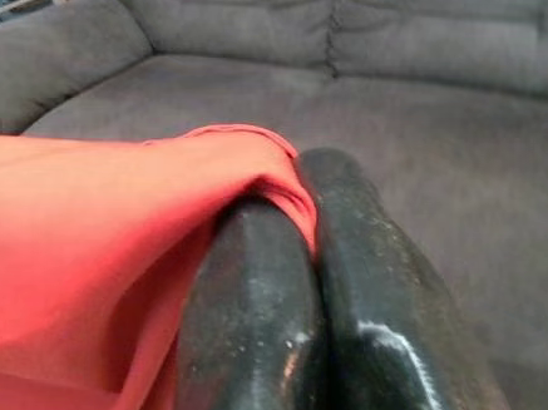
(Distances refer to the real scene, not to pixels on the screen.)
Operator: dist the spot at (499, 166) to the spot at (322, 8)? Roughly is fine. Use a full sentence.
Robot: Taking depth into account, the spot at (499, 166) and the spot at (322, 8) are 52 cm apart.
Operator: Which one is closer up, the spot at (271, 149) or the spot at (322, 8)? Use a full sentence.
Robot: In the depth comparison of the spot at (271, 149) and the spot at (322, 8), the closer one is the spot at (271, 149).
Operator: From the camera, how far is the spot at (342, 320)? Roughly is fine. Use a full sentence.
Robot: Measured from the camera, the spot at (342, 320) is 6 cm away.
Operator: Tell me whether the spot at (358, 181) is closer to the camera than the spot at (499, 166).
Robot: yep
